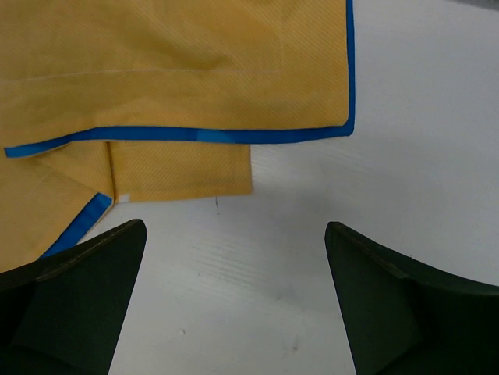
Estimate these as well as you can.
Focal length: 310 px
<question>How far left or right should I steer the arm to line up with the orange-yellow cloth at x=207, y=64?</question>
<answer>Left: 24 mm</answer>
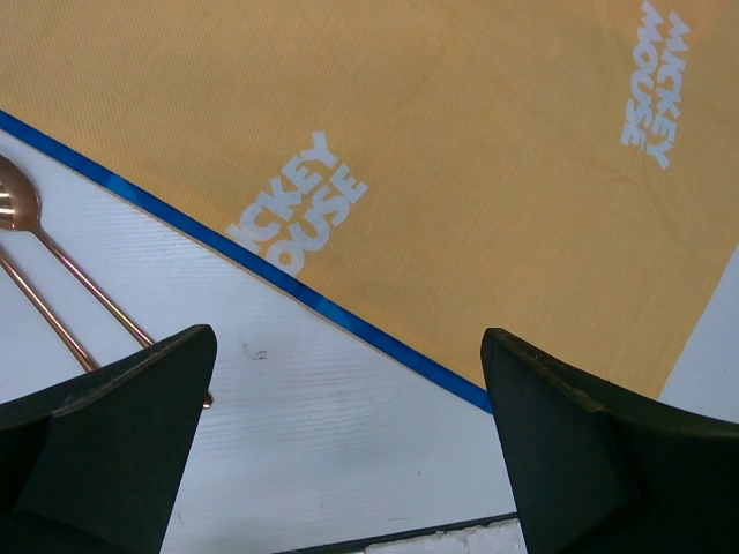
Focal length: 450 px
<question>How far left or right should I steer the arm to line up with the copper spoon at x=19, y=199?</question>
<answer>Left: 200 mm</answer>
